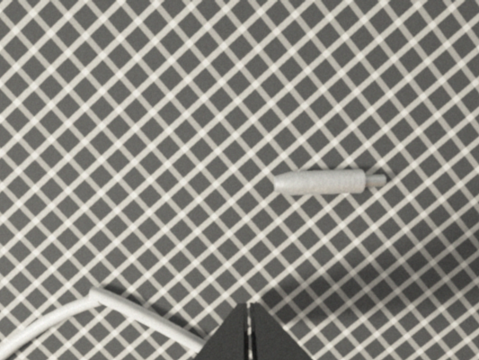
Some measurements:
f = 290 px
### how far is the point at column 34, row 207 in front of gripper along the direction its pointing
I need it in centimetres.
0.8cm.

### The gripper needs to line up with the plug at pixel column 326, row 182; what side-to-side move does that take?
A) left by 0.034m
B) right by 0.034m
B

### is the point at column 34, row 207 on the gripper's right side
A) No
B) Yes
A

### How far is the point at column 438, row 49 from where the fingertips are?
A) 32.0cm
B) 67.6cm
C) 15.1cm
C

